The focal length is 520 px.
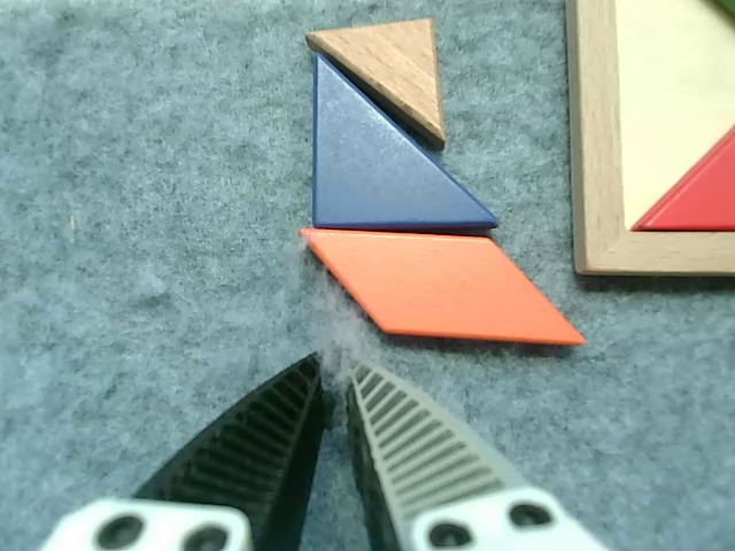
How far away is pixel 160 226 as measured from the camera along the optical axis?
14.1 centimetres

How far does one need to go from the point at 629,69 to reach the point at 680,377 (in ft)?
0.261

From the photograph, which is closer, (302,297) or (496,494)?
(496,494)

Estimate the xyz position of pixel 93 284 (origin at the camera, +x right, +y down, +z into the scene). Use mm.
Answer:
(-73, 2, 140)

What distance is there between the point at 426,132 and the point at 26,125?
4.42 inches

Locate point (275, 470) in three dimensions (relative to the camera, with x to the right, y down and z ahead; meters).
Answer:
(-0.016, 0.034, 0.091)

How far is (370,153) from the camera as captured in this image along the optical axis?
0.131 m

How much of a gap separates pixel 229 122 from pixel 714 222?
12.6cm

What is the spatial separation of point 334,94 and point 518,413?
0.093 m

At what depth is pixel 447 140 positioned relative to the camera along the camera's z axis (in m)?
0.139

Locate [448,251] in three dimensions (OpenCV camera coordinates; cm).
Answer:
(2.0, -0.6, 12.6)

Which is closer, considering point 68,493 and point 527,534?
point 527,534

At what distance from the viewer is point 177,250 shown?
0.458 ft

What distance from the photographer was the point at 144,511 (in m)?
0.074

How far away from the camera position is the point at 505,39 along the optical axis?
0.142 meters

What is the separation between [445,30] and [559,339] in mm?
88

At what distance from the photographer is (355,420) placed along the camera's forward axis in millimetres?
112

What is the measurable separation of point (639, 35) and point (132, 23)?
0.139 m

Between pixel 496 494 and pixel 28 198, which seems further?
pixel 28 198

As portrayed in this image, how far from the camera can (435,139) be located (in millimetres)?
134

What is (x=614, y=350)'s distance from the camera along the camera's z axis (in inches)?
5.14
